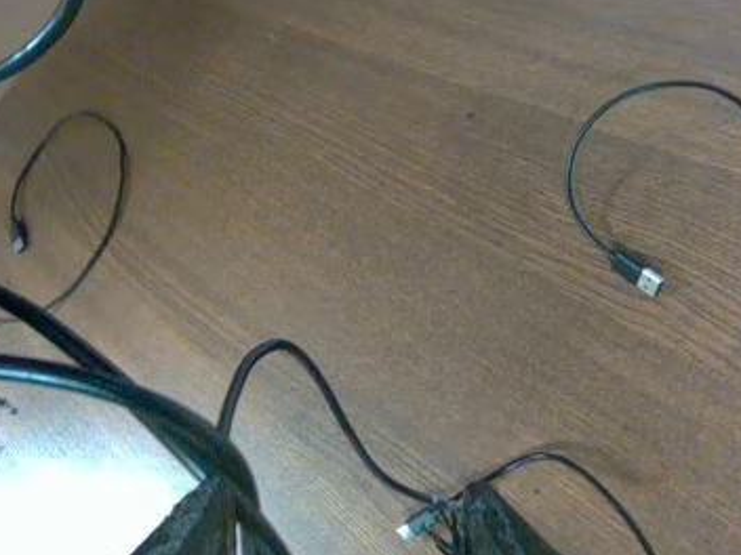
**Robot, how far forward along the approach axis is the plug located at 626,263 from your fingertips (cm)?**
28.6

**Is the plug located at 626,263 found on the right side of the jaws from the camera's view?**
Yes

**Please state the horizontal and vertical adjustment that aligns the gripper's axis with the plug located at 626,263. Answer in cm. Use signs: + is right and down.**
(15.6, 9.2)

